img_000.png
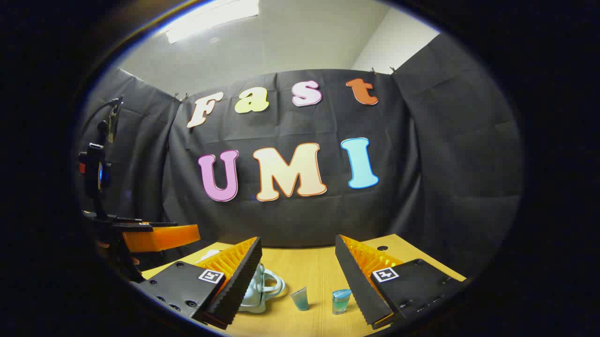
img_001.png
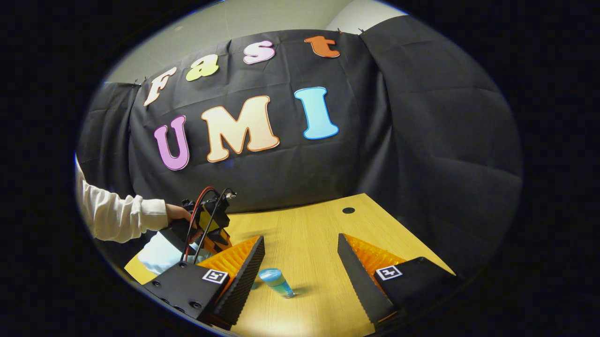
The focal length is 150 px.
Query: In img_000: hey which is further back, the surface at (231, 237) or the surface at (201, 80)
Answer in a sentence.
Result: Out of the surface at (231, 237) and the surface at (201, 80), the one further from the camera is the surface at (201, 80).
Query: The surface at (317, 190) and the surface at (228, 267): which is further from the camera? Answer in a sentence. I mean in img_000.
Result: When the surface at (317, 190) and the surface at (228, 267) are compared by camera distance, the farther is the surface at (317, 190).
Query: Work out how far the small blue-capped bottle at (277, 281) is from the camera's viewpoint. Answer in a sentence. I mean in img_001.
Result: In camera coordinates, the small blue-capped bottle at (277, 281) has a depth of 20.0 cm.
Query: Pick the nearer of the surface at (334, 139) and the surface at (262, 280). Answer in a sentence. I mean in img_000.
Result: The nearer to the camera, of the surface at (334, 139) and the surface at (262, 280), is the surface at (262, 280).
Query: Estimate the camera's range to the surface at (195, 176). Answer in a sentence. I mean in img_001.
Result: The range from the camera to the surface at (195, 176) is 65.7 cm.
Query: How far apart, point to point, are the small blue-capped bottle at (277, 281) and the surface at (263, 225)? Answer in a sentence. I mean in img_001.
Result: The Euclidean distance from the small blue-capped bottle at (277, 281) to the surface at (263, 225) measures 42.6 cm.
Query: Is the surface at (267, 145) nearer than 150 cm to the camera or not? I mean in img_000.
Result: yes
